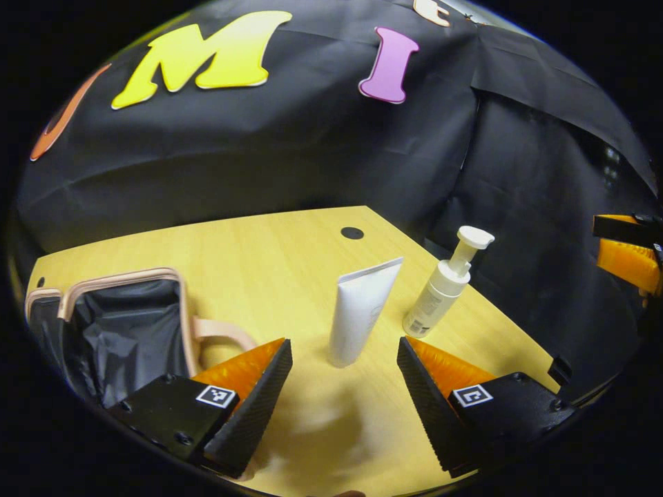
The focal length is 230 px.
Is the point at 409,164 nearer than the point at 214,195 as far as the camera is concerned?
No

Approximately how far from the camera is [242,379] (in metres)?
0.08

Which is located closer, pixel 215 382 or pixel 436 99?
pixel 215 382

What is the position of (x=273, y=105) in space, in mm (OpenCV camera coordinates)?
(-125, -326, 340)

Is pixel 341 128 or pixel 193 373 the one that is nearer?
pixel 193 373

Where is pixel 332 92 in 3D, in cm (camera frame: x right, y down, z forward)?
(-0.7, -39.3, 36.7)

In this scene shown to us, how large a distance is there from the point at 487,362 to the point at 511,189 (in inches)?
24.93

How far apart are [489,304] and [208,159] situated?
25.74 inches

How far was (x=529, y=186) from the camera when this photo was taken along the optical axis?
0.46 meters

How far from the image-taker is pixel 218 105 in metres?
0.29

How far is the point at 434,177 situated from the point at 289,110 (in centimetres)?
52.2

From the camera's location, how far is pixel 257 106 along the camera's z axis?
32.8 centimetres

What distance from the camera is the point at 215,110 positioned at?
0.29m

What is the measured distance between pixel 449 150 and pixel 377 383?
2.473 ft

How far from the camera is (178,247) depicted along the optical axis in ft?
1.21

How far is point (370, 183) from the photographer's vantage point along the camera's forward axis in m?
0.58

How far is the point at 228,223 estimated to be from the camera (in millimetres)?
473

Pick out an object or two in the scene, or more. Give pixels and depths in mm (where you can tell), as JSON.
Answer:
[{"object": "black cloth wall", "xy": [295, 152], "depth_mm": 438}, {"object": "wooden table", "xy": [267, 255], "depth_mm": 395}, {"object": "white pump bottle", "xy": [447, 283], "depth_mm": 212}, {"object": "white tube", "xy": [357, 310]}, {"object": "pink suitcase", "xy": [115, 317]}]
